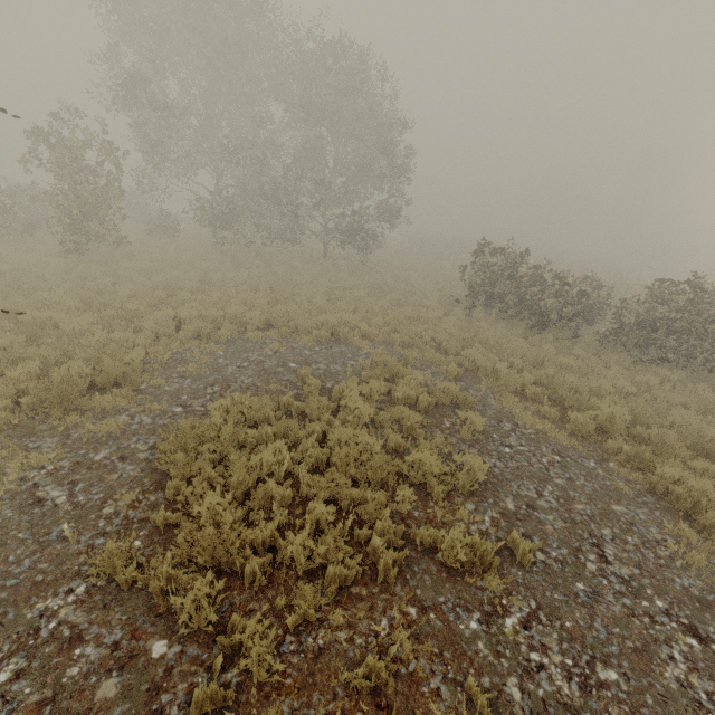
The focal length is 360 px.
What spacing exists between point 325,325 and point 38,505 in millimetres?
8790

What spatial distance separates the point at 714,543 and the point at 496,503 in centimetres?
343

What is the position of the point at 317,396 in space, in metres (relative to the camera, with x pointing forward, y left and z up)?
(8.23, 0.91, -0.89)

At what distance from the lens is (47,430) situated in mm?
6469

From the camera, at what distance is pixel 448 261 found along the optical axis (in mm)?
31656

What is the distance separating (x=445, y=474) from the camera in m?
6.74

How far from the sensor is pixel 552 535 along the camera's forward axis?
5715mm

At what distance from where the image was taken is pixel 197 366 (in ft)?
30.8

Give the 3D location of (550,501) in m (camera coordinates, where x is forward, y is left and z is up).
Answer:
(6.43, -3.47, -2.58)

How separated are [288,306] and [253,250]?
12.0 meters

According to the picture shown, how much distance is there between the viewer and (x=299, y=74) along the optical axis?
19.4m

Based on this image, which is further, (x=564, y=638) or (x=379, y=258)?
(x=379, y=258)

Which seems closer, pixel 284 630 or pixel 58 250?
pixel 284 630

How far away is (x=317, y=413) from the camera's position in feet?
25.5

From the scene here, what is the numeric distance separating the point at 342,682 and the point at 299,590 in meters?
1.00

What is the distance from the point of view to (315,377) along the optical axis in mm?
9703

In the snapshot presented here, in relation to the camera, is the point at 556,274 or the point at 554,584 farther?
the point at 556,274

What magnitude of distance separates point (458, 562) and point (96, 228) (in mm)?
19622

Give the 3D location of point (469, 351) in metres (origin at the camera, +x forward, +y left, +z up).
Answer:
(11.45, -3.59, 0.20)

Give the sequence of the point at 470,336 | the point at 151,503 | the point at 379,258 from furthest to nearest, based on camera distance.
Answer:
the point at 379,258 > the point at 470,336 > the point at 151,503

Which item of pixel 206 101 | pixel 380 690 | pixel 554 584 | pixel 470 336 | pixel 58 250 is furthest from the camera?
pixel 206 101

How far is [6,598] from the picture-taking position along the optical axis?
3947mm
